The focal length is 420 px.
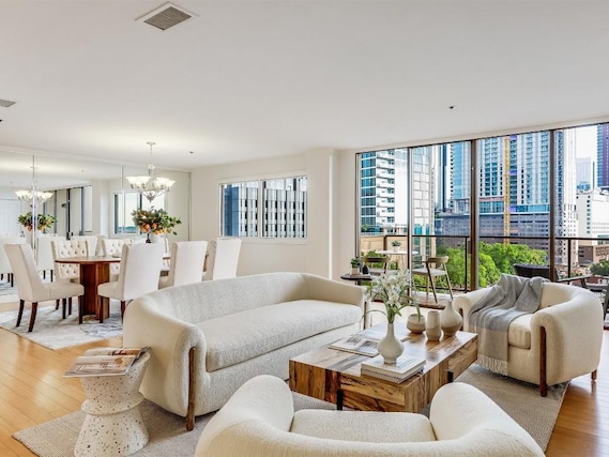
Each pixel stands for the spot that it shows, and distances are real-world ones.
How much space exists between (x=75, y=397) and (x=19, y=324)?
103 inches

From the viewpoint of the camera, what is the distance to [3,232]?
22.0 ft

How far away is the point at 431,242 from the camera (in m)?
6.60

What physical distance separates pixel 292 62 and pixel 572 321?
2.76 m

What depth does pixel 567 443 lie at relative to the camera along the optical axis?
2.23 meters

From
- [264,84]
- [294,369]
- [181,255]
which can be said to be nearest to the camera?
[294,369]

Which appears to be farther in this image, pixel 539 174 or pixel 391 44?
pixel 539 174

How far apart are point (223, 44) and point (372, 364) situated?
2.37 m

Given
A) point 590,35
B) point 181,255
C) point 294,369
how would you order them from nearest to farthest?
point 294,369
point 590,35
point 181,255

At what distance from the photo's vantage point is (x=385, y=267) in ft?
19.8

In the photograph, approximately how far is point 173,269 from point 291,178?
3.33 metres

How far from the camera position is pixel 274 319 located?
10.2 ft

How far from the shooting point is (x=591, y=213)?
513 centimetres

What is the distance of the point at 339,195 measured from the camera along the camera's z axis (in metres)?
6.99

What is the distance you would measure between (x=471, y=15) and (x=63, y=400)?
362 centimetres

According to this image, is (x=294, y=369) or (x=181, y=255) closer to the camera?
(x=294, y=369)

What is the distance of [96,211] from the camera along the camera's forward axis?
7.89 meters

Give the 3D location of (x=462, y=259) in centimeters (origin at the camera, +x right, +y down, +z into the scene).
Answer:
(243, 47, 635)

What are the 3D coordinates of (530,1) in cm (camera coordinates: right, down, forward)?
(131, -131, 239)

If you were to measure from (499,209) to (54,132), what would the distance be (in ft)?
20.1

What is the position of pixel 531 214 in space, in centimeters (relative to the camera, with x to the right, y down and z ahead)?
(303, -19, 552)

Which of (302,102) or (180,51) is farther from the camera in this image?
(302,102)

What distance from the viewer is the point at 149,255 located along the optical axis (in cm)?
482
